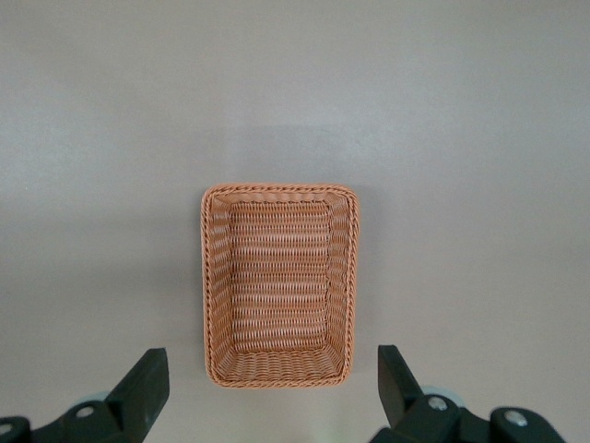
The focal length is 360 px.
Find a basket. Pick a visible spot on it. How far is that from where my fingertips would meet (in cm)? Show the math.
Where the fingertips would meet: at (273, 352), depth ≈ 16.4 cm
Basket: at (279, 242), depth ≈ 61.0 cm
Forward = object depth − fingertip depth = 61.0 − 16.4 = 44.6 cm
Right of the fingertips ≈ -1.9 cm
Down from the fingertips ≈ -2.7 cm
Straight-line distance = √(forward² + right² + down²) = √(44.6² + (-1.9)² + (-2.7)²) = 44.7 cm
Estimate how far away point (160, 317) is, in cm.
62.3
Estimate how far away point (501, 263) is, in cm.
63.1
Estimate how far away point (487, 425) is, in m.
0.101
